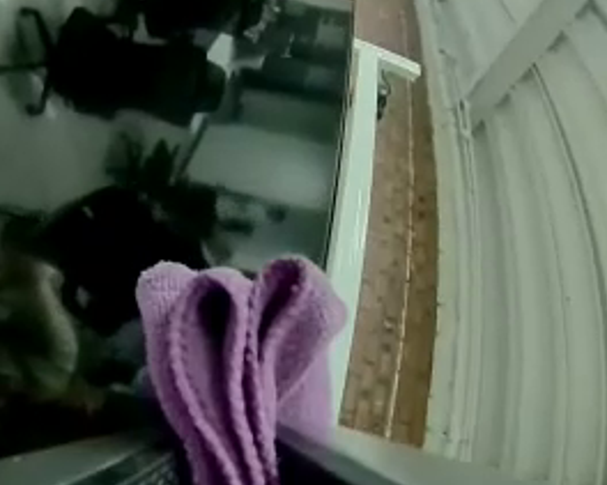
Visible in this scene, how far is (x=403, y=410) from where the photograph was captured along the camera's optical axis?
1191 mm

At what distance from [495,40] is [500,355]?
1.999 meters

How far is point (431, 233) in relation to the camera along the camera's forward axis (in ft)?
5.159

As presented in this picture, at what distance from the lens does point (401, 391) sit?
3.991ft

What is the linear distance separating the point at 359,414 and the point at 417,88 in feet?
6.135

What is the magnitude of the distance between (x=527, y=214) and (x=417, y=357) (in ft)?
2.768

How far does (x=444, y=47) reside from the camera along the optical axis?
2160 mm

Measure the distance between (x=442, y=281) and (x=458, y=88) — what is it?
48.11 inches

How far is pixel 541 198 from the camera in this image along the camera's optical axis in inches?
57.37

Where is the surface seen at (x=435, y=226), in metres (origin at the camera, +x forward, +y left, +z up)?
(1.599, -0.609, 0.075)

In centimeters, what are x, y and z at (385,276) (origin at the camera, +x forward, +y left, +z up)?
(139.5, -32.7, -13.6)

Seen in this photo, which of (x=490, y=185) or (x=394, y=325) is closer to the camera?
(x=394, y=325)

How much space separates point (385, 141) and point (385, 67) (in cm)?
86.3

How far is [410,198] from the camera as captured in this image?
1.621 m

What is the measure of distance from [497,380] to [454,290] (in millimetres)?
415

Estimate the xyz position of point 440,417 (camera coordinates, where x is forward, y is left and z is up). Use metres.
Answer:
(1.163, -0.509, -0.615)

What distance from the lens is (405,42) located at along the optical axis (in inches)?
91.43

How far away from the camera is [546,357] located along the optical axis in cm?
116.3

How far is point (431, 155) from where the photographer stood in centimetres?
181.6
